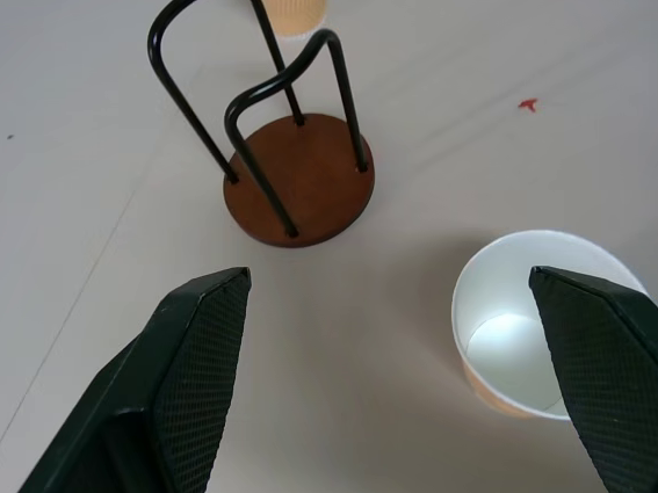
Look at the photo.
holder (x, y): x=301, y=174
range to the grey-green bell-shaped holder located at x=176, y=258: Not in frame.
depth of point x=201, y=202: 336 mm.
